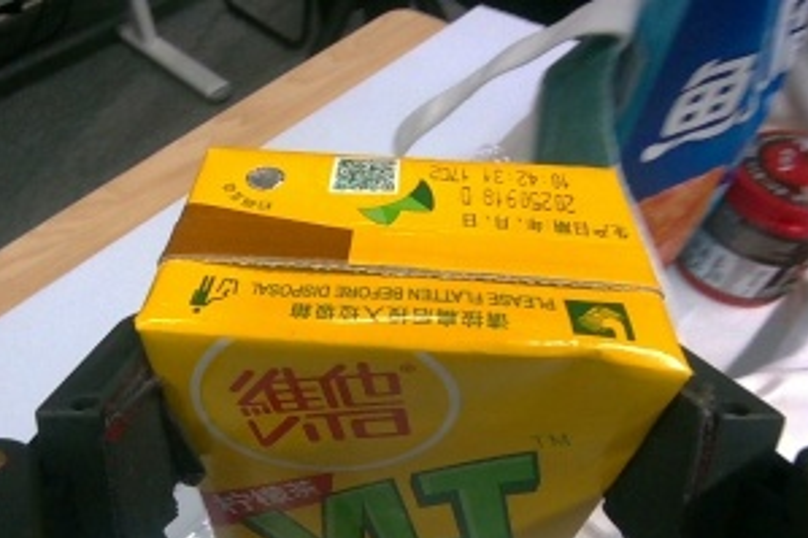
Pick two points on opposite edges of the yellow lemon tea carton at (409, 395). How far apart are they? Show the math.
True span ≈ 6.6 cm
Edge pixels: (163, 384), (662, 408)
Apparent span = √((662 - 163)² + (408 - 384)²) = 500 px
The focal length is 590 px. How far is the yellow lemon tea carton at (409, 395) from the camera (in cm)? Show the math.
Distance = focal length × true span / apparent span = 590 × 6.6 / 500 = 7.8 cm
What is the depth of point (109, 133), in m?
1.50
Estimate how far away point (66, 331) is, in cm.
35.3
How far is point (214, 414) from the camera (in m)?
0.08
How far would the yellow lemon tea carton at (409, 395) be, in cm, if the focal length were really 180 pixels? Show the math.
Distance = focal length × true span / apparent span = 180 × 6.6 / 500 = 2.4 cm
